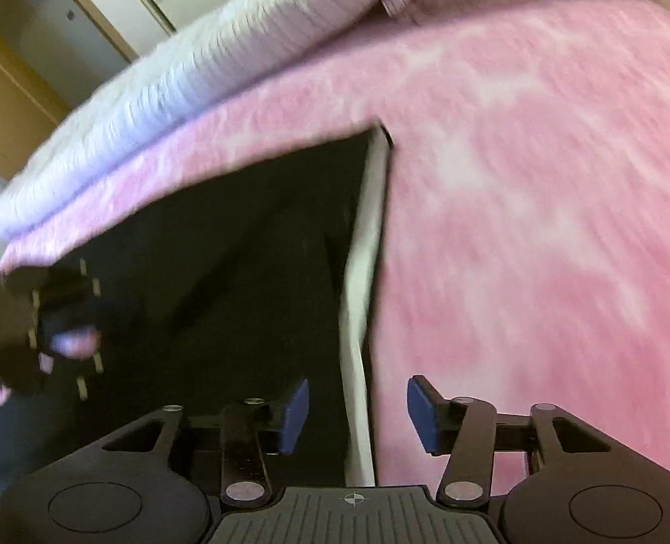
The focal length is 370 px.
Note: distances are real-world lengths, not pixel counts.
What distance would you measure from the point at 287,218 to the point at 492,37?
35.3 cm

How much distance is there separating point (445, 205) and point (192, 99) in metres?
0.538

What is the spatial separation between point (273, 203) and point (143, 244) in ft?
0.652

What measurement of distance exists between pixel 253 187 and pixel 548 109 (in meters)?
0.301

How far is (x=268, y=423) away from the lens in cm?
9.1

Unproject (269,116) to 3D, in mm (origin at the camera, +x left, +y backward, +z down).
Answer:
(89, -472, -213)

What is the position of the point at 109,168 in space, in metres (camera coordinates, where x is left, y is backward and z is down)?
(0.499, -0.691, -0.233)

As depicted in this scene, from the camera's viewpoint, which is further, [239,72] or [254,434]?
[239,72]

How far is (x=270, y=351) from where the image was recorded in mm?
264

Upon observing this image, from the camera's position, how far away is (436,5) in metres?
0.464

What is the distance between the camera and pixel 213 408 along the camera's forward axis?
259 mm

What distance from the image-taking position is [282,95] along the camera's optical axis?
1.615ft

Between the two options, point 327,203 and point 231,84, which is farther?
point 231,84

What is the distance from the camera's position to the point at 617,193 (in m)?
0.201

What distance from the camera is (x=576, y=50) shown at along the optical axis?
296 millimetres

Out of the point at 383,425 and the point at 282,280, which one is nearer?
the point at 383,425

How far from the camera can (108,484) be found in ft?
0.163
